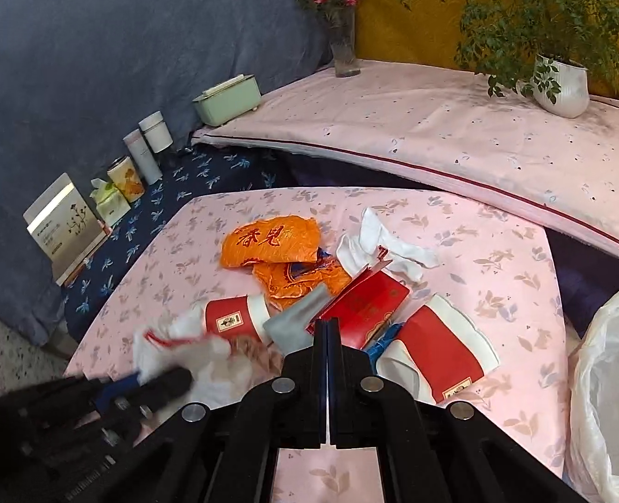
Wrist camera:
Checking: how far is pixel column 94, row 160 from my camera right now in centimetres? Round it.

69

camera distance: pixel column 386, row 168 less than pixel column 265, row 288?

no

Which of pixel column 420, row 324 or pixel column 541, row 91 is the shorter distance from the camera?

pixel column 420, row 324

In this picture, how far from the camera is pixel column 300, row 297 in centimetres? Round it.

29

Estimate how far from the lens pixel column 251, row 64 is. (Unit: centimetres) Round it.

89

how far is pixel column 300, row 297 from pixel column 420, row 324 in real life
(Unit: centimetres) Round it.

13

